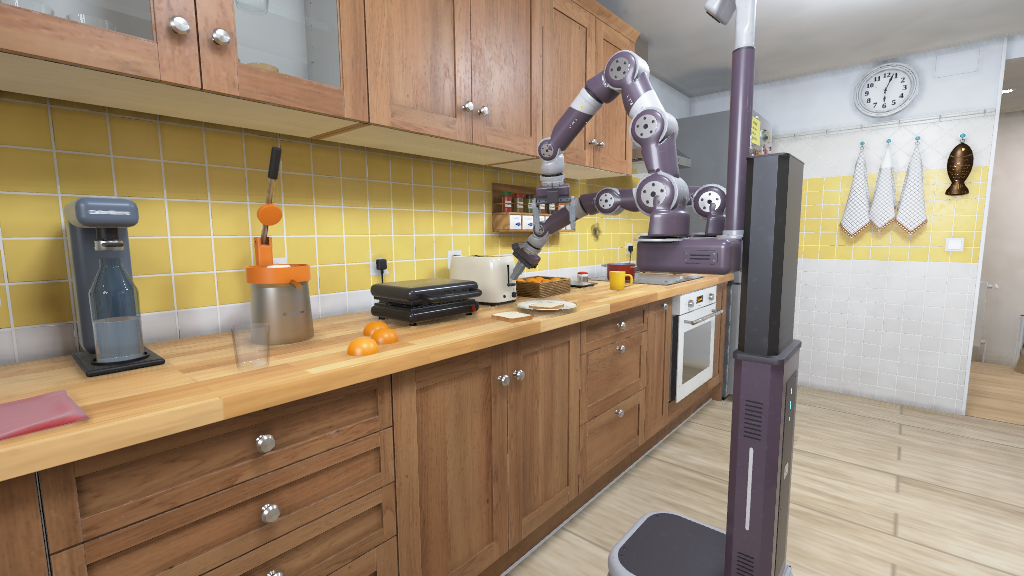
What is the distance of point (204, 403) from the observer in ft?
2.559

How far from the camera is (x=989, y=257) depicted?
4092 millimetres

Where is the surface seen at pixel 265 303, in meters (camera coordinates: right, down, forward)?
(-0.629, 0.040, 1.170)

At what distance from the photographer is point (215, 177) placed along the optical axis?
4.273 feet

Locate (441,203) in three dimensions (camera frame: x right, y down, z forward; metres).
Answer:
(-0.297, -0.356, 1.934)

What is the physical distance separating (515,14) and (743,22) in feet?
2.907

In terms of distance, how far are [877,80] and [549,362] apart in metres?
3.222

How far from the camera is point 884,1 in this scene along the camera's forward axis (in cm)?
228.8

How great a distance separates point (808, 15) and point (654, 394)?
2.163m

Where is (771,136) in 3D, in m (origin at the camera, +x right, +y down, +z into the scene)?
(1.965, -1.147, 3.473)

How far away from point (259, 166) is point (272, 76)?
392mm

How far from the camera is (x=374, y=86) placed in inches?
50.32

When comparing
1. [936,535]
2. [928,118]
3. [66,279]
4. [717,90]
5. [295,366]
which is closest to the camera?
[295,366]

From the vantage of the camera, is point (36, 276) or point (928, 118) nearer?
point (36, 276)

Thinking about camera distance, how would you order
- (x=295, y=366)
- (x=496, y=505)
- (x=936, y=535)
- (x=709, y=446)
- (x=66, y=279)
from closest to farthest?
(x=295, y=366) < (x=66, y=279) < (x=496, y=505) < (x=936, y=535) < (x=709, y=446)

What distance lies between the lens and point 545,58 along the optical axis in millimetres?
1843

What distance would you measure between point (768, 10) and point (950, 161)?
164.9cm

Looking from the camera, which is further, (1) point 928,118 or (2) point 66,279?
(1) point 928,118

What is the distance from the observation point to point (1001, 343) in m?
4.093

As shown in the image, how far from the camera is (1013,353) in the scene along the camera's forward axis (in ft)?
13.290

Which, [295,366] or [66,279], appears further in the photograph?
[66,279]

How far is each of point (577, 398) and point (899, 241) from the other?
2.822 meters

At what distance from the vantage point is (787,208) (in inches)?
40.80
